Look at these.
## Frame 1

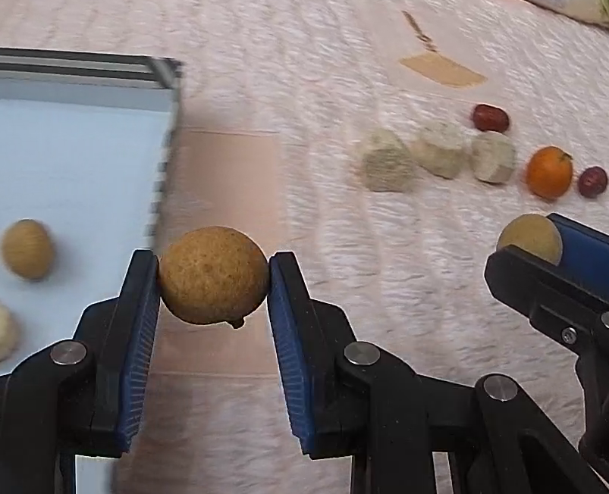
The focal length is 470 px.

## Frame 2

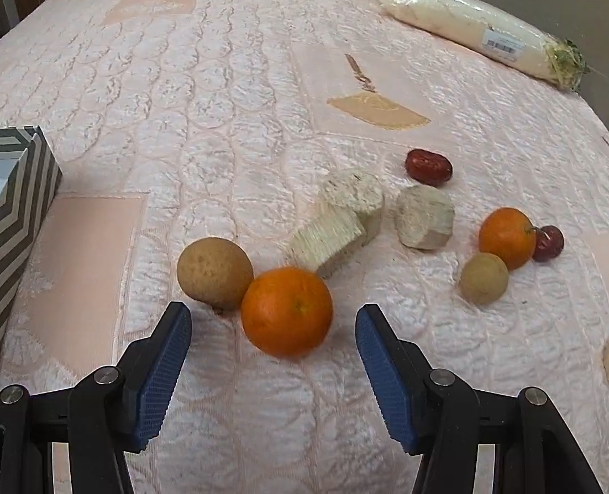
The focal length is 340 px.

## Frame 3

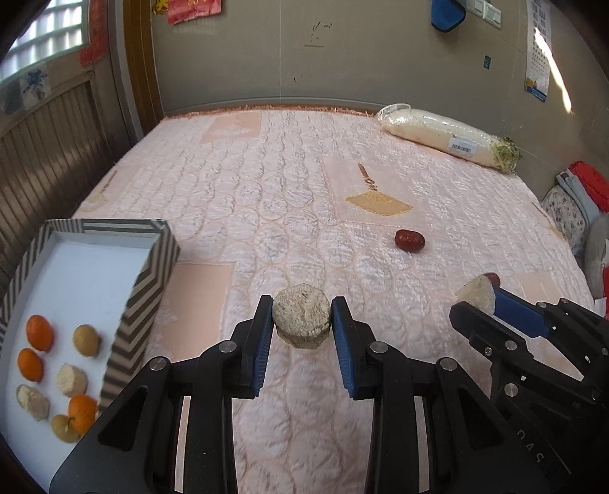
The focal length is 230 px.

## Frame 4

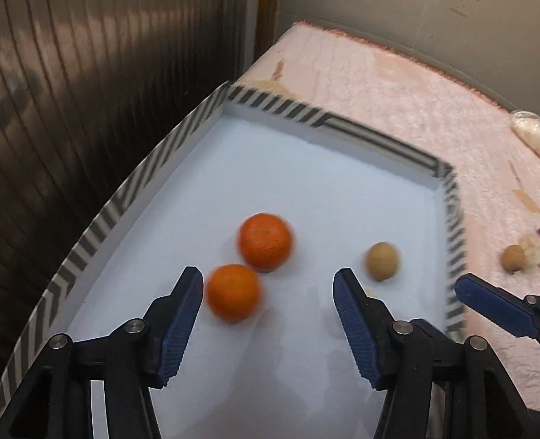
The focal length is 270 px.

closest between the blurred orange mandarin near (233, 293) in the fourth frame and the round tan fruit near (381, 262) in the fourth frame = blurred orange mandarin
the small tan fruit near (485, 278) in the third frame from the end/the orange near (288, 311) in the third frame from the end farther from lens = small tan fruit
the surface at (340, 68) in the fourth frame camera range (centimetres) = 36.0
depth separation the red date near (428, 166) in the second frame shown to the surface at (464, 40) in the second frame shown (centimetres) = 14.5
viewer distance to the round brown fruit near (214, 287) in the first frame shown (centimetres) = 10.9
